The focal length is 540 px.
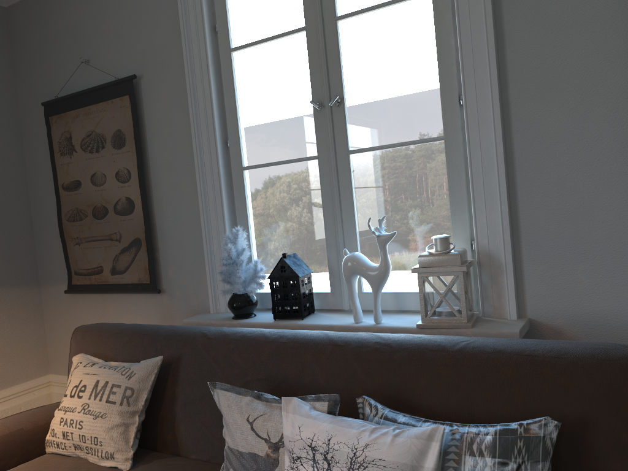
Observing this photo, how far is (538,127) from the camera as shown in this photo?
1872mm

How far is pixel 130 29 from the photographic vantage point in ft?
9.27

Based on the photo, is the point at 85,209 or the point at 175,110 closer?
the point at 175,110

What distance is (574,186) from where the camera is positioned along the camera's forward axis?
183 centimetres

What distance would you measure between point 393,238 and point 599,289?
0.77 metres

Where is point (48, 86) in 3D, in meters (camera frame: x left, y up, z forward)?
(1.57, 0.86, 3.21)

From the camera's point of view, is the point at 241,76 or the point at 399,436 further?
the point at 241,76

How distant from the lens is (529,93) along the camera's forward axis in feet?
6.16

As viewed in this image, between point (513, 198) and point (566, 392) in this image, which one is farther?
point (513, 198)

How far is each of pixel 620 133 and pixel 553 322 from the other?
2.20 ft

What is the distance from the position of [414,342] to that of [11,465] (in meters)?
1.52

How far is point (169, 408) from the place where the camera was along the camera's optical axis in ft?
6.50

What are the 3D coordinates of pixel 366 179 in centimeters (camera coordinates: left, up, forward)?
(-22, 22, 227)

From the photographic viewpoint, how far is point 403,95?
215 cm

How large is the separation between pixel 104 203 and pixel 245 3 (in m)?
1.32

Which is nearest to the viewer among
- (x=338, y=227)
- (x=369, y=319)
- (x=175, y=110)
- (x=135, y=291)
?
(x=369, y=319)

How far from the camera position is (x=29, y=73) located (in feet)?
10.8

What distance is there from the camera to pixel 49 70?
3.20 metres

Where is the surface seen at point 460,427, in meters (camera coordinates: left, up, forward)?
(-0.36, -0.48, 1.32)

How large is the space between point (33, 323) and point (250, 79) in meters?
2.11

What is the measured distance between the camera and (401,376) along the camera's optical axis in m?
1.54

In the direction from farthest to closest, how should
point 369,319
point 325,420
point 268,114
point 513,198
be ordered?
point 268,114 > point 369,319 > point 513,198 > point 325,420

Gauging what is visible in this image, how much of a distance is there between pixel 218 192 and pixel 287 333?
3.28 feet
